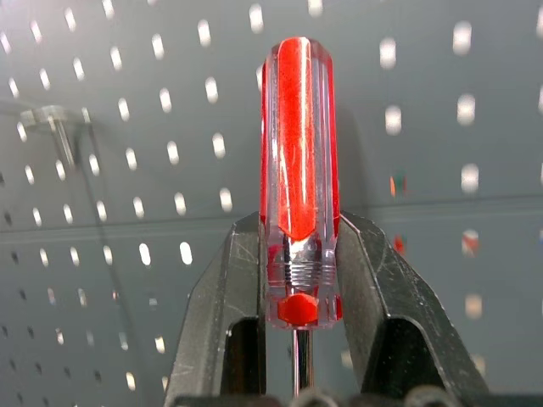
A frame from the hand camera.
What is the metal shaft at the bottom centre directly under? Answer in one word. Handle
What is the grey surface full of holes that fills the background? A perforated panel, like pegboard
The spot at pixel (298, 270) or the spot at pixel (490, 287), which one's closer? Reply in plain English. The spot at pixel (298, 270), I think.
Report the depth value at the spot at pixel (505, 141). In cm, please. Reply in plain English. Estimated at 12.5 cm.
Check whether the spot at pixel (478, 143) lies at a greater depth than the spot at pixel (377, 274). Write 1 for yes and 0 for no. 1
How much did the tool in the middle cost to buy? I can't tell its price from the photo.
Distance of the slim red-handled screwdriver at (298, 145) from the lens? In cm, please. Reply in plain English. I'd say 9.3 cm.
